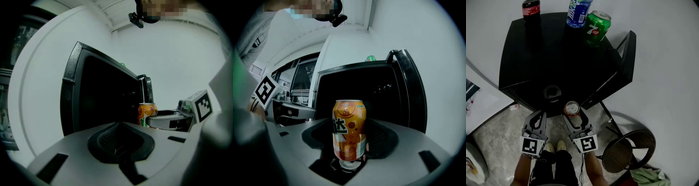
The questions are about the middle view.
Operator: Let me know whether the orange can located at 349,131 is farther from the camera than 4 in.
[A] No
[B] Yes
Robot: [A] No
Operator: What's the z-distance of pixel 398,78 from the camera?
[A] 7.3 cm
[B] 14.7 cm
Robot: [B] 14.7 cm
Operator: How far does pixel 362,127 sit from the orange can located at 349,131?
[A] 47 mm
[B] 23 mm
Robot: [B] 23 mm
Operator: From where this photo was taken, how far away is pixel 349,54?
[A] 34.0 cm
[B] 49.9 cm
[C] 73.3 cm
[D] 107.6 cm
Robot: [C] 73.3 cm
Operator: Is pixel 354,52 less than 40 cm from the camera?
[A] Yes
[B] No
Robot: [B] No
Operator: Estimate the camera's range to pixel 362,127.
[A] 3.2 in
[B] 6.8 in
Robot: [A] 3.2 in
